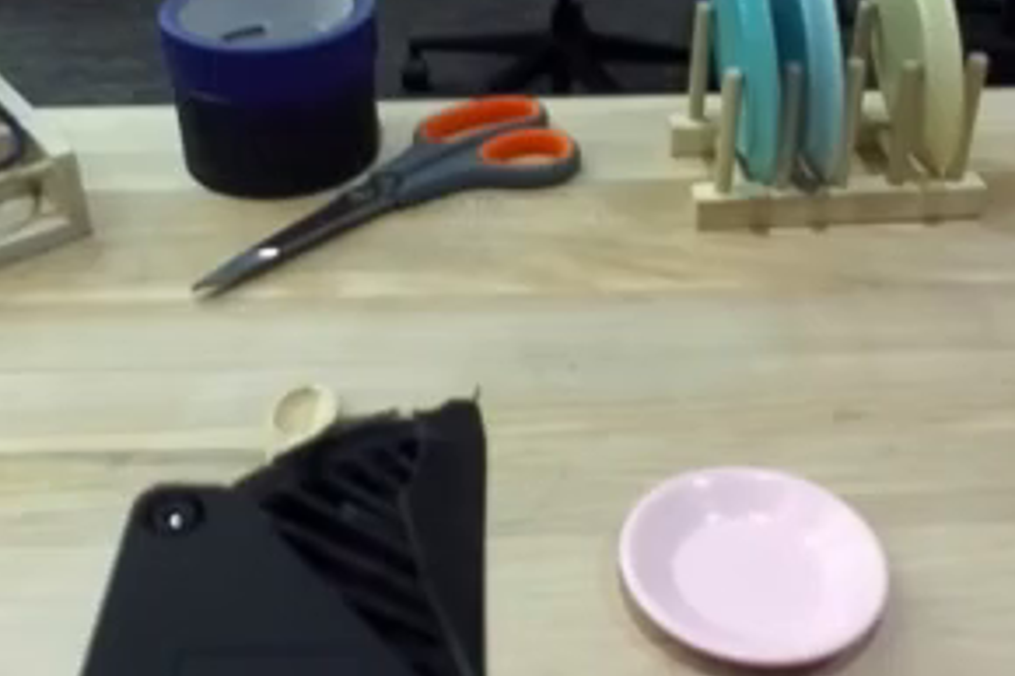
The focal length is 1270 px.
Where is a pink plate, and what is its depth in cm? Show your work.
Location: (750, 551)
Opposite edges: (622, 552), (887, 581)
Size in the image = sqrt((887 - 622)^2 + (581 - 552)^2) = 267 px
Real size: about 7.8 cm
Depth = focal length * real size / size in the image = 1270 * 7.8 / 267 = 37.1 cm
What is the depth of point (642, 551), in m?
0.39
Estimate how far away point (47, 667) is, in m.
0.37
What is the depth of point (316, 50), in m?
0.55
